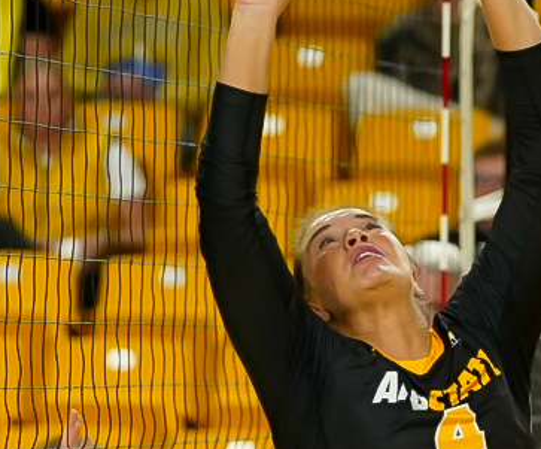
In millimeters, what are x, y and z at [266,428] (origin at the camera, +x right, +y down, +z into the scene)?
(-16, 741, 16577)

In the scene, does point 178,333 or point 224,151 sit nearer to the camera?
point 224,151

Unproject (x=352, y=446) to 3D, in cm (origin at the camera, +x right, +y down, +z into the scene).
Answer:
(14, 38, 782)

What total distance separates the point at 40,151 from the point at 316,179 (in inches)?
68.3

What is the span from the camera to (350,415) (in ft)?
25.8

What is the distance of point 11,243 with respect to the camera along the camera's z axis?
717 inches

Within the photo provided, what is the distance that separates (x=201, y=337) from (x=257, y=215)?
10.9 meters

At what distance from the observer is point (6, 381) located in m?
16.0

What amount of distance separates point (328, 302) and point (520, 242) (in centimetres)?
37

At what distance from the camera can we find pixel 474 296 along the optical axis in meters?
8.39

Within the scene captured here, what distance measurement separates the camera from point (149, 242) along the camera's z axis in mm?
19038

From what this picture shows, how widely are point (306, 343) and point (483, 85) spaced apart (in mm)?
10364

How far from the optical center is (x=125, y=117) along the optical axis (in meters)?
19.2

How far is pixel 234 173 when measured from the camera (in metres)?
7.78

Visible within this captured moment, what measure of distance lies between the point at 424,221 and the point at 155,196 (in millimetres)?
1336

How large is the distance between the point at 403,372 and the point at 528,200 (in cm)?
53

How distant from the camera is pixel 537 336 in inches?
332

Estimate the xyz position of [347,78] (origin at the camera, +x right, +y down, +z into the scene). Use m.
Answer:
(0.31, -0.58, 18.13)

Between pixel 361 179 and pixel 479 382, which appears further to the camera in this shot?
pixel 361 179

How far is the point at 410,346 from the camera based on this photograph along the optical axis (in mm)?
8166
